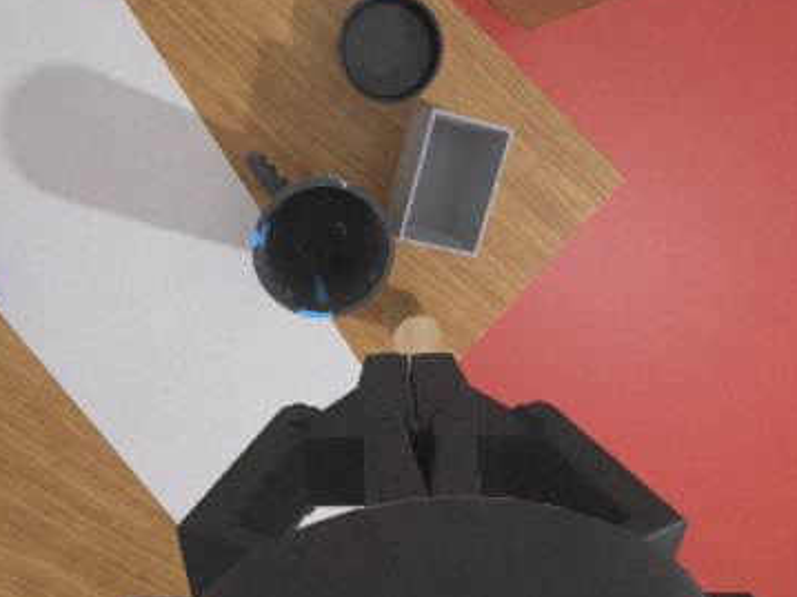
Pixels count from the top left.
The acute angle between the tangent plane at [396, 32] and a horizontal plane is 0 deg.
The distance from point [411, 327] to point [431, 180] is 0.123 metres.
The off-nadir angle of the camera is 21 deg.
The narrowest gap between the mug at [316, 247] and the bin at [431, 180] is 0.009 metres.
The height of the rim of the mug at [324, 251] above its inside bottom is 0.102 metres.
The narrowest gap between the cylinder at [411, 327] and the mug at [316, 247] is 0.044 metres.
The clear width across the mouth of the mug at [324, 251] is 0.083 metres.
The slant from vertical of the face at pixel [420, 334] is 90 deg.
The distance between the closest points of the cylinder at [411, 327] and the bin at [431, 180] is 0.054 metres.
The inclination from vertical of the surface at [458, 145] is 90 deg.
